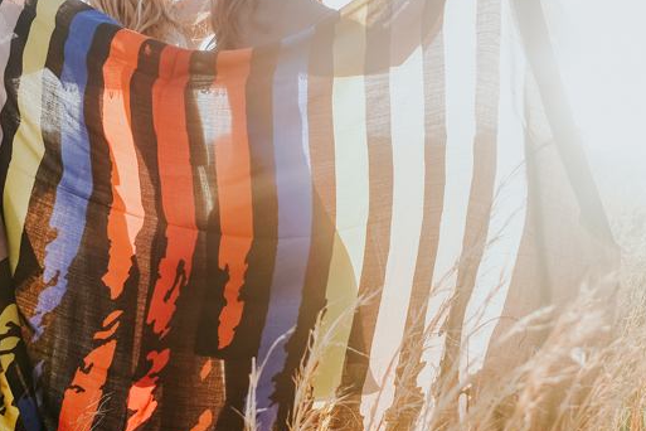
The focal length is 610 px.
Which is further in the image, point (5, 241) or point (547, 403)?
point (5, 241)

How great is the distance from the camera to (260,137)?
1794 millimetres

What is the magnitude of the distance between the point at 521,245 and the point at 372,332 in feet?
1.55

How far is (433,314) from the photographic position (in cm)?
156

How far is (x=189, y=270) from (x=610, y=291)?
1118mm

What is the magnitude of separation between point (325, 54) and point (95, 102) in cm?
70

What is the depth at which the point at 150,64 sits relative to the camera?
1799 mm

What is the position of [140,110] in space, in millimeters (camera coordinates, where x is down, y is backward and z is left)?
(-314, -1800, 543)

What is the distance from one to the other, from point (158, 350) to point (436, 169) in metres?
0.95

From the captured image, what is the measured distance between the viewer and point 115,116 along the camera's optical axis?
180 cm

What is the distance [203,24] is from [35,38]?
0.66 metres

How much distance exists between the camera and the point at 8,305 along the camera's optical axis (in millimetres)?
1782

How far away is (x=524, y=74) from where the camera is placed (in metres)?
1.67

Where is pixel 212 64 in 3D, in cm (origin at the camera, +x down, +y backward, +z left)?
(-45, -179, 33)

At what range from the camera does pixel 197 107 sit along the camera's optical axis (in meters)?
1.80

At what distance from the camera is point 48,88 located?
1.81m

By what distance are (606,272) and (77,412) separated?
4.96 ft

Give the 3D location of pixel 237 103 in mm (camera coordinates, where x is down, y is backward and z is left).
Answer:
(-331, -1792, 254)

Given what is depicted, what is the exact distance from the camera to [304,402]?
129cm
